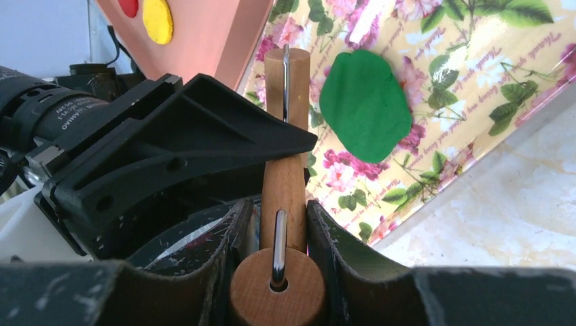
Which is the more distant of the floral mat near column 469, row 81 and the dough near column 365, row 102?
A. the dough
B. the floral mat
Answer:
A. the dough
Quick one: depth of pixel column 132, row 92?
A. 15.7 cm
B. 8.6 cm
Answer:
A. 15.7 cm
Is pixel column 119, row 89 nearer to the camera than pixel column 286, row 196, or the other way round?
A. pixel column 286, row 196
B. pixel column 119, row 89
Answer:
A. pixel column 286, row 196
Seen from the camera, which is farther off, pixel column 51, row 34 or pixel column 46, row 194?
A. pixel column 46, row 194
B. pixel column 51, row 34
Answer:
B. pixel column 51, row 34
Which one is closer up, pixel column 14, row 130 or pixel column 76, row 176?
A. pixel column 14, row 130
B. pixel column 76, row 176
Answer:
B. pixel column 76, row 176
